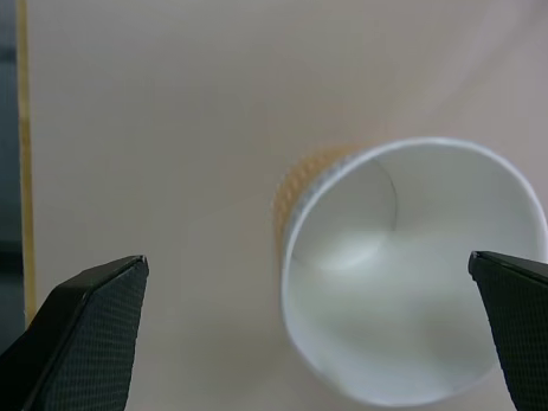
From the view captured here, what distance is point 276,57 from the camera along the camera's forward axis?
0.188m

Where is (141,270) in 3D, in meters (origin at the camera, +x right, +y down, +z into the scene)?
(-0.028, 0.014, 0.097)

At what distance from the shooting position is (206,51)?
0.183m

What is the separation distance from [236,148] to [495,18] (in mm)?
121

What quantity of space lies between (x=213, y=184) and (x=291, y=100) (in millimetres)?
47

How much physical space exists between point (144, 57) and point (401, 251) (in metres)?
0.130

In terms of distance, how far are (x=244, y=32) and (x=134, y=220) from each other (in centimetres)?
8.8

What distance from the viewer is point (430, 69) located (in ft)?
0.651

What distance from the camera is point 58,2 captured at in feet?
0.560

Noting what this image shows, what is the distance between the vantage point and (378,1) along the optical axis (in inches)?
7.47

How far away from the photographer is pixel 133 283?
9.2 centimetres

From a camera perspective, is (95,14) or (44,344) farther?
(95,14)

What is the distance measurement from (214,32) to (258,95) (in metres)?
0.029

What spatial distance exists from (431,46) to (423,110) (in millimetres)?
26

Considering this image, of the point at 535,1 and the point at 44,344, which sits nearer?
the point at 44,344

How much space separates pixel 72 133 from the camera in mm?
182

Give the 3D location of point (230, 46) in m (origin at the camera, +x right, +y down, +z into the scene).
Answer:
(-0.017, -0.062, 0.185)

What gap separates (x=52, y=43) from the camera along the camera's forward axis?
0.174 meters

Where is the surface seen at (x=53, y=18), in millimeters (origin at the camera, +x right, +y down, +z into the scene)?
(-82, -70, 172)

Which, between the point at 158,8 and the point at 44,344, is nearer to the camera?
the point at 44,344

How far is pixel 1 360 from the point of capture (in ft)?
0.202
